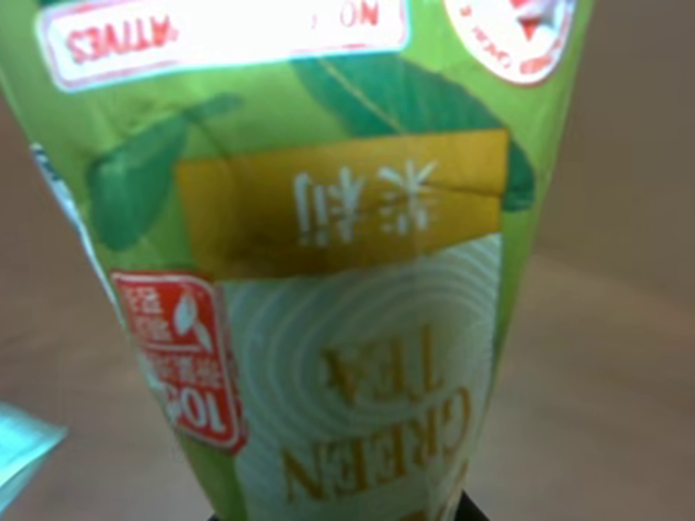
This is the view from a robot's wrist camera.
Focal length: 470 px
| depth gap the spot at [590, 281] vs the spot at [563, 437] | 3 inches |
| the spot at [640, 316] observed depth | 20 inches |
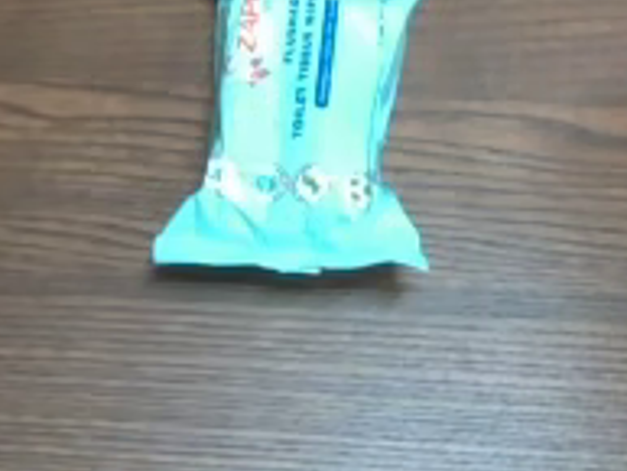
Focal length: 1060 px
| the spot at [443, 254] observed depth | 14 inches |
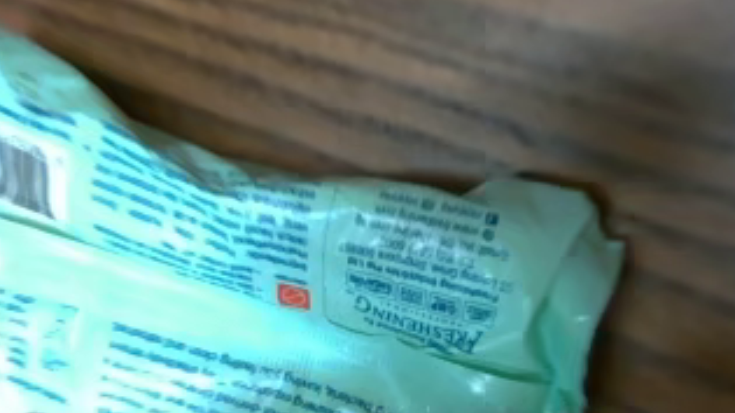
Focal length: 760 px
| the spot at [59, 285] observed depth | 5 inches |
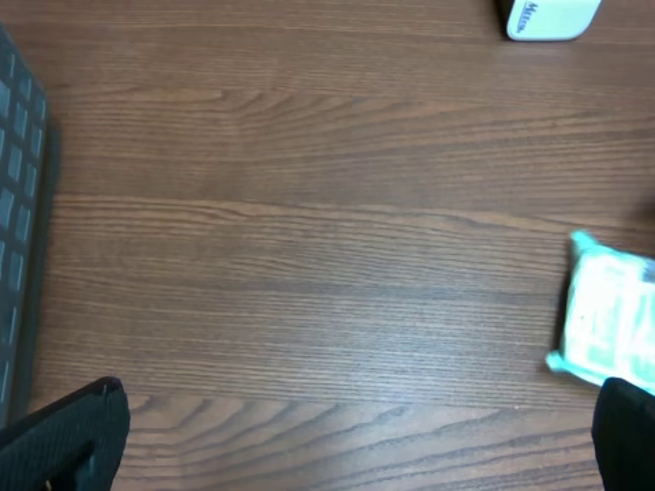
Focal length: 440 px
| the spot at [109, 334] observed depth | 14 inches |
